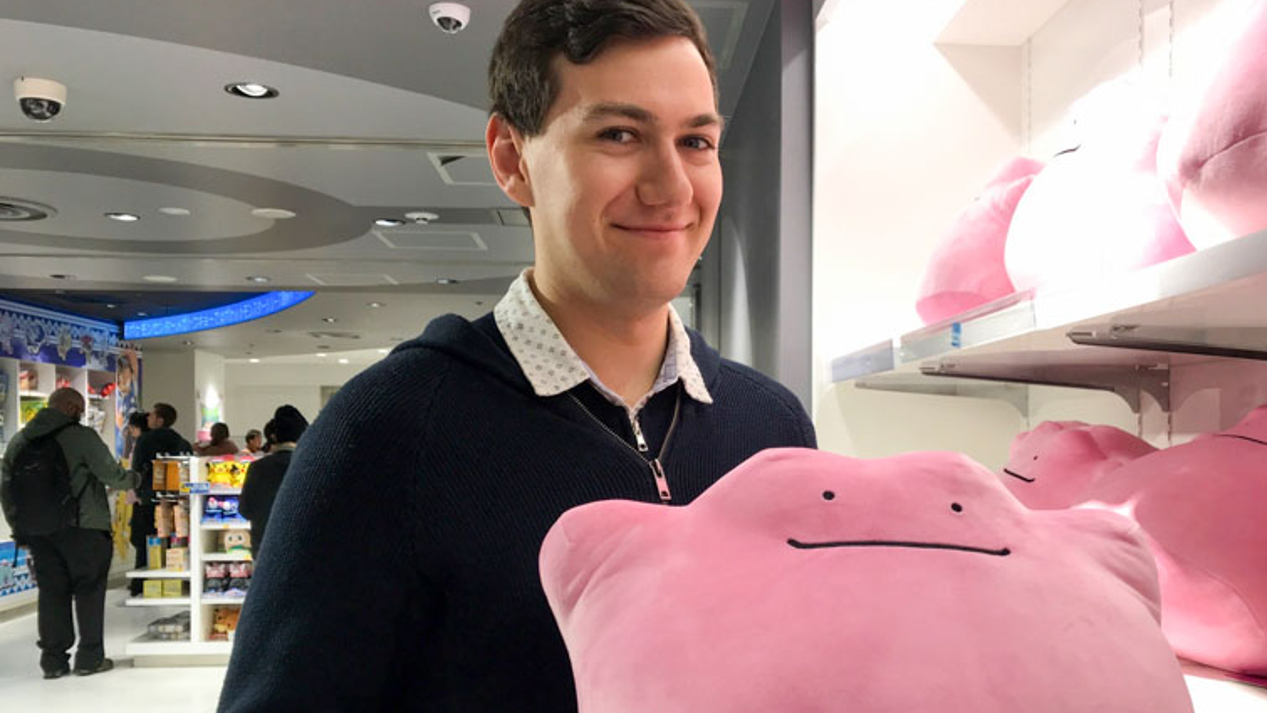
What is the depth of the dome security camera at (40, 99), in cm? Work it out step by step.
Opposite edges: (14, 94), (66, 94)
Real size ≈ 16.9 cm
Size in the image = 66 − 14 = 52 px
Focal length ≈ 990 px
Depth = focal length × real size ÷ size in the image = 990 × 16.9 ÷ 52 = 321.8 cm
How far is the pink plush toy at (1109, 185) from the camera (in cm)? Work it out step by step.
Opposite edges: (1109, 84), (1109, 275)
Real size ≈ 23.0 cm
Size in the image = 275 − 84 = 191 px
Depth = focal length × real size ÷ size in the image = 990 × 23.0 ÷ 191 = 119.2 cm
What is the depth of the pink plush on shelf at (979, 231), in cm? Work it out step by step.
Opposite edges: (1043, 163), (922, 323)
Real size ≈ 32.2 cm
Size in the image = √((1043 − 922)² + (323 − 163)²) = 201 px
Depth = focal length × real size ÷ size in the image = 990 × 32.2 ÷ 201 = 158.6 cm
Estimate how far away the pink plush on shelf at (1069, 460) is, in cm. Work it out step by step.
Opposite edges: (1020, 500), (1124, 429)
Real size ≈ 17.1 cm
Size in the image = √((1124 − 1020)² + (500 − 429)²) = 126 px
Depth = focal length × real size ÷ size in the image = 990 × 17.1 ÷ 126 = 134.4 cm
